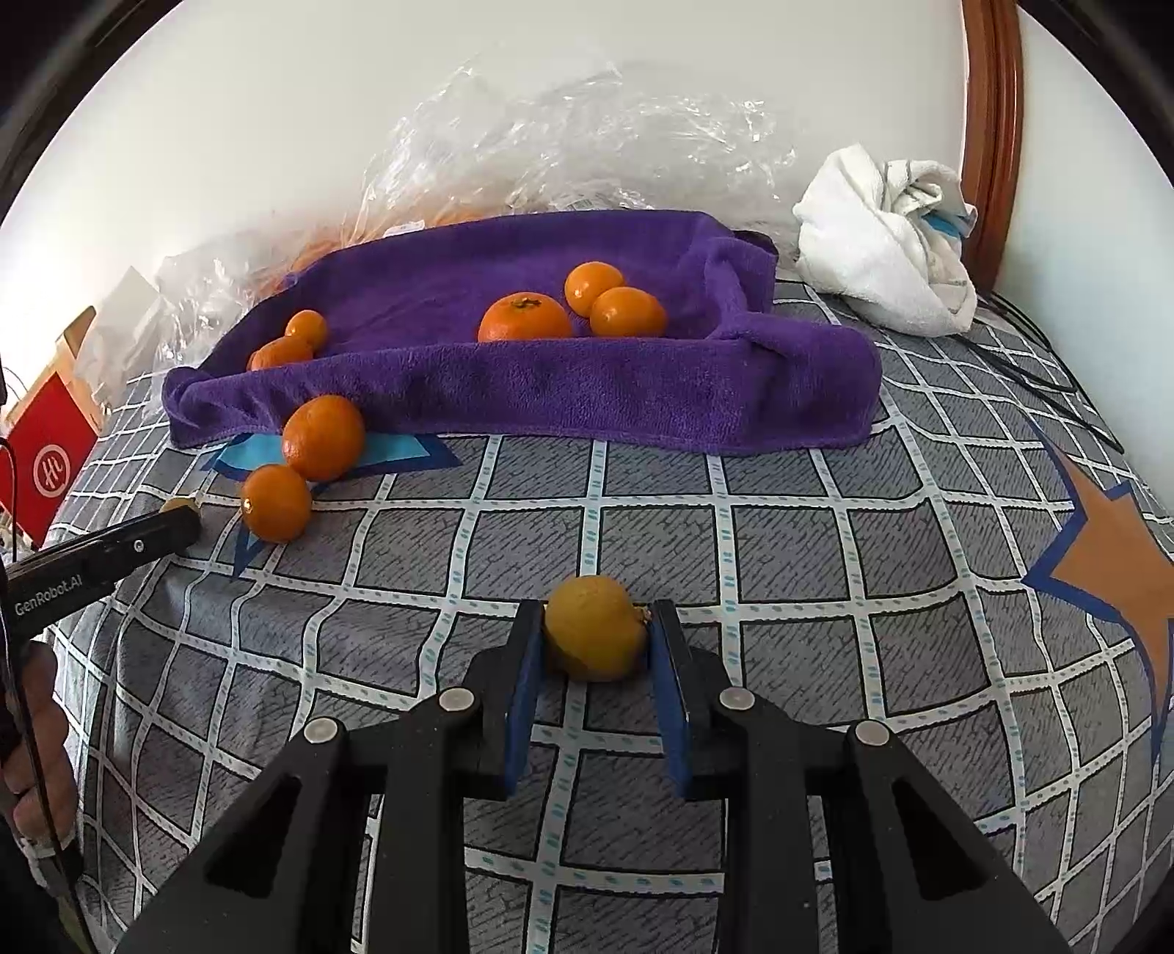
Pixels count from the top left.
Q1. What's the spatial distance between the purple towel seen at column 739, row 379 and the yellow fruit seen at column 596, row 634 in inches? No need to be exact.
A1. 4 inches

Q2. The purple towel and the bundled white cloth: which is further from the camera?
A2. The bundled white cloth

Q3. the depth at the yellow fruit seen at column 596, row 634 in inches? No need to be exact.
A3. 4 inches

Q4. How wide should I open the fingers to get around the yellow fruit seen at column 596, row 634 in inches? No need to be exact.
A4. 1 inch

